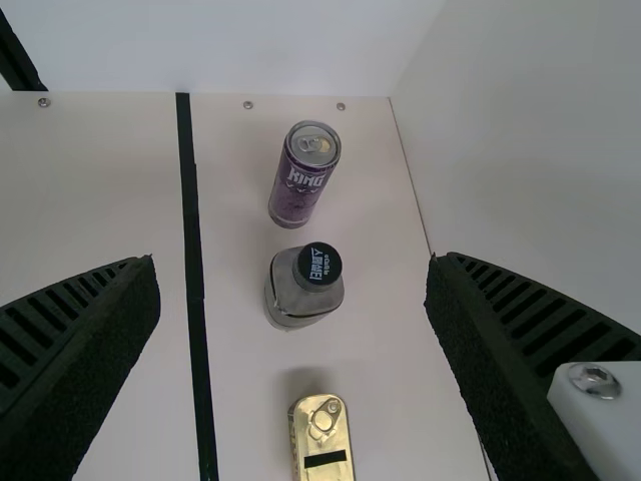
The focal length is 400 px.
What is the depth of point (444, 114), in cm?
50.0
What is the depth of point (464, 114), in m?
0.47
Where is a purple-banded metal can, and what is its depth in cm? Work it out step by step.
Location: (310, 155)
Endpoints: (279, 169), (326, 181)
Apparent span = √((326 − 279)² + (181 − 169)²) = 49 px
Physical span ≈ 5.0 cm
Depth = focal length × physical span ÷ apparent span = 400 × 5.0 ÷ 49 = 40.8 cm
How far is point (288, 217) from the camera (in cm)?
48.1
